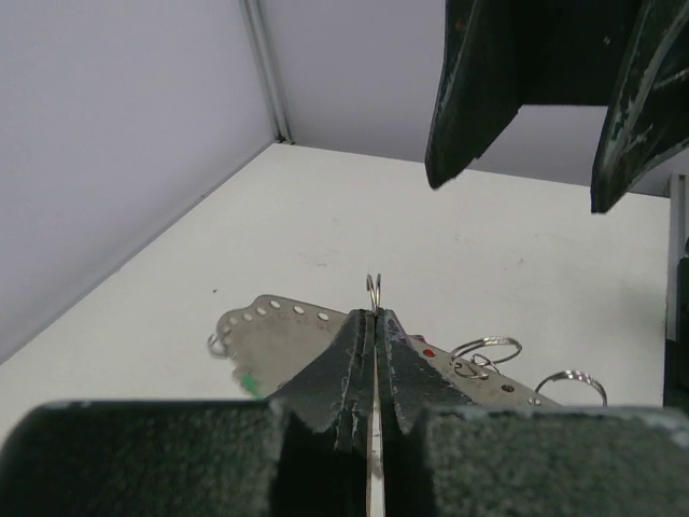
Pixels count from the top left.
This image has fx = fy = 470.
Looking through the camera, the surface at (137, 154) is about 720 millimetres away.
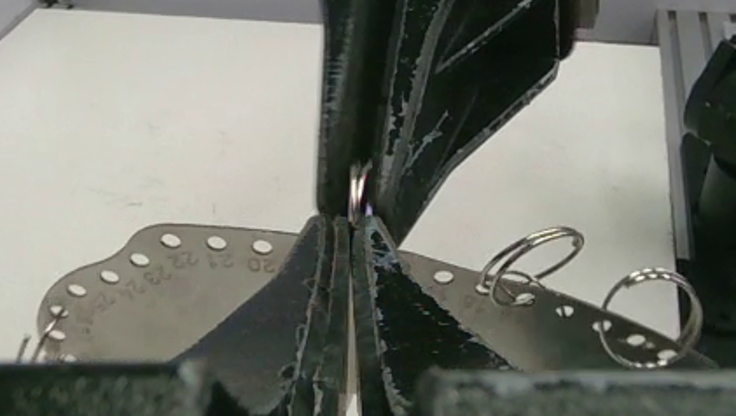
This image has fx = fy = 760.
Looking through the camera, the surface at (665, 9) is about 761 millimetres away.
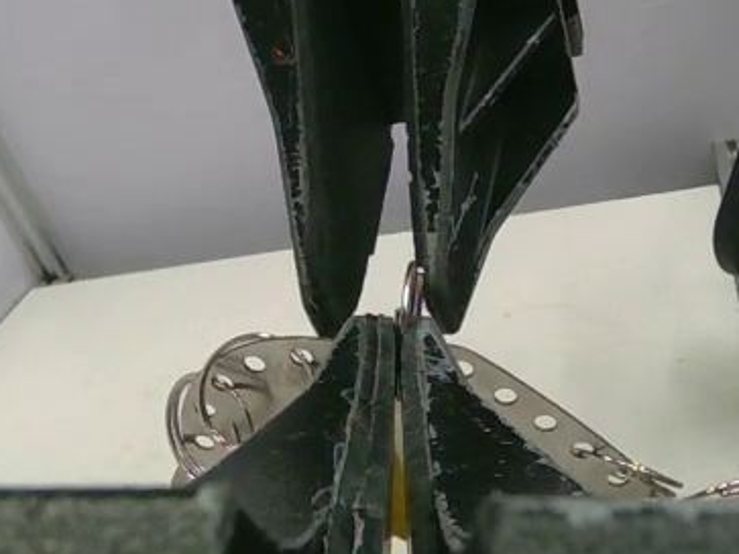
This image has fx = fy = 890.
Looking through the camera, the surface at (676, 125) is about 748 millimetres away.
